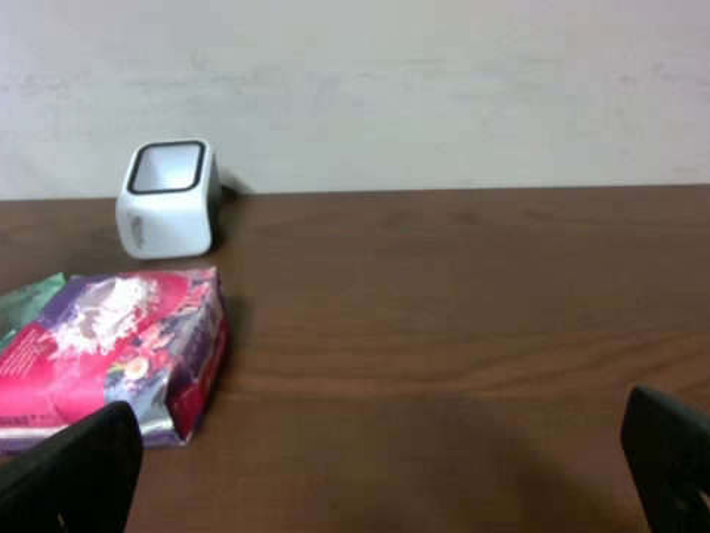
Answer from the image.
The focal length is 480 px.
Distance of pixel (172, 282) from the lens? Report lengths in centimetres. About 34.3 cm
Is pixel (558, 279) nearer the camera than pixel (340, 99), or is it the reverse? Pixel (558, 279)
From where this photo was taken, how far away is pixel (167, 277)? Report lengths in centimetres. About 35.0 cm
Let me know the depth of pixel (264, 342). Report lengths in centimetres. About 37.1 cm
